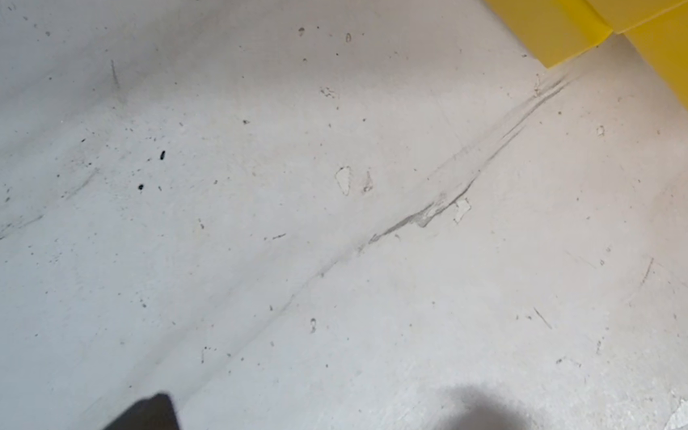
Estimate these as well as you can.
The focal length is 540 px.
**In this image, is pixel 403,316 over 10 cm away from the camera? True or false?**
True

